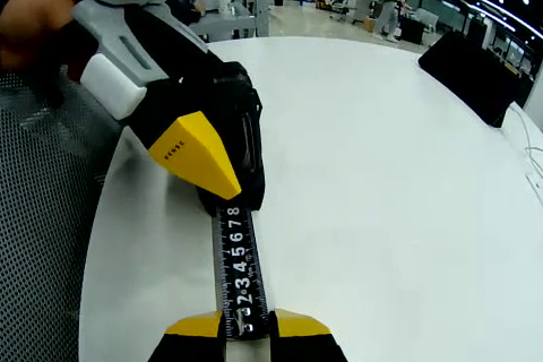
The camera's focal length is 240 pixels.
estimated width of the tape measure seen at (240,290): 1 in
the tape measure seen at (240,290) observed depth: 5 in
